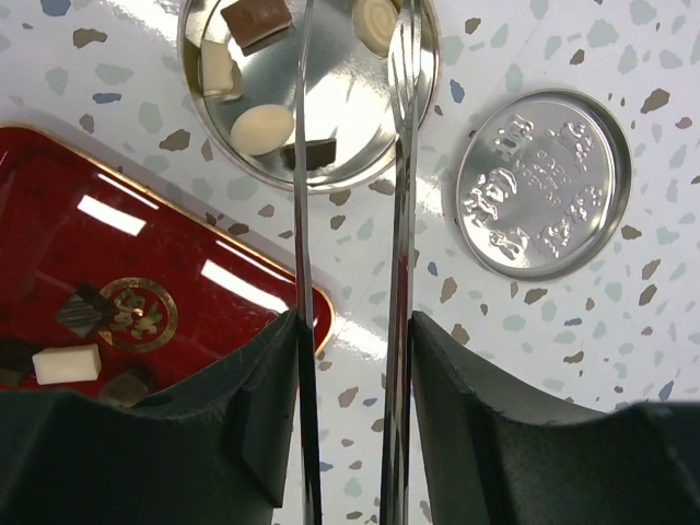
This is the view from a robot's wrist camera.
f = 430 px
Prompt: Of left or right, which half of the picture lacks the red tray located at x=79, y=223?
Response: right

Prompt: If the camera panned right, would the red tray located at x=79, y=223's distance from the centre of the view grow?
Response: yes

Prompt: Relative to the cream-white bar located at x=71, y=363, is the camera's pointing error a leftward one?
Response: no

